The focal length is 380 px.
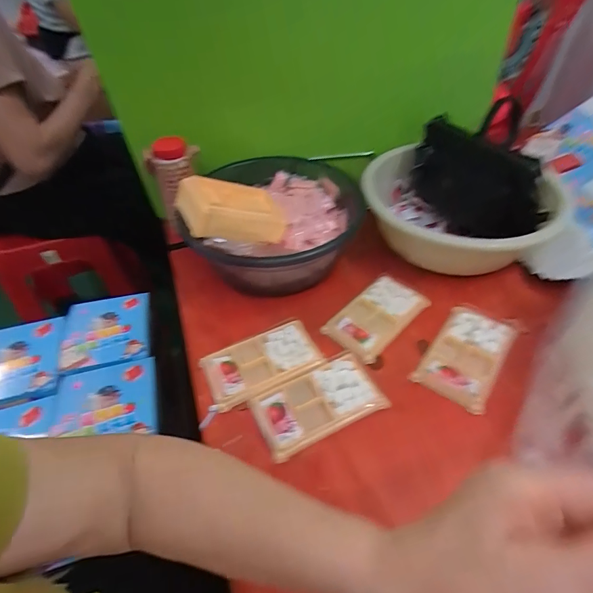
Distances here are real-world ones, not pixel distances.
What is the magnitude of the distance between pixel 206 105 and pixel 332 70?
0.178 m

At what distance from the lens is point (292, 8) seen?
1.026 feet

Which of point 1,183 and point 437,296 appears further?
point 1,183

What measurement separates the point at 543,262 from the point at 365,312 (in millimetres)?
256

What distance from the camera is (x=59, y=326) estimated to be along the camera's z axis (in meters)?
0.703

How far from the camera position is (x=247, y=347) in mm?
478

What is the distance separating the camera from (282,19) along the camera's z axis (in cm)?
31.9

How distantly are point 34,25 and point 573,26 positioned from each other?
2.416 metres

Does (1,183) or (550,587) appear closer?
(550,587)

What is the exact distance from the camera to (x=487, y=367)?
1.461 ft

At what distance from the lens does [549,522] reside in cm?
16.9

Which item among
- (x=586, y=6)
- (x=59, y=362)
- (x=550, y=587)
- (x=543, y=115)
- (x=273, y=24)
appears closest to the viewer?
(x=550, y=587)

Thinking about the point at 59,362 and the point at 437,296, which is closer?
the point at 437,296

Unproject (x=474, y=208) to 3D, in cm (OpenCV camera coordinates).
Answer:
(26.2, -12.9, 55.4)

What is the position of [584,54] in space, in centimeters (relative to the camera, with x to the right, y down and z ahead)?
(61.4, -51.6, 80.5)

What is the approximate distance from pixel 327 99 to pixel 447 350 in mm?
419

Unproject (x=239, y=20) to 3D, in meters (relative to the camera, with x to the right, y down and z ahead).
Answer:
(-0.043, -0.208, 0.284)

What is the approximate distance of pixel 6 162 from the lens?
30.85 inches

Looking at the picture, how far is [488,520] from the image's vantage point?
0.174 metres

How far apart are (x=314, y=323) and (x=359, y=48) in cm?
36.5

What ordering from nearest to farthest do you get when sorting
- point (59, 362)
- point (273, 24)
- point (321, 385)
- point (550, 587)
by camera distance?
point (550, 587)
point (273, 24)
point (321, 385)
point (59, 362)

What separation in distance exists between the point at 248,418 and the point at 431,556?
0.906 ft

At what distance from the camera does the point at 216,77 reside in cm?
41.2
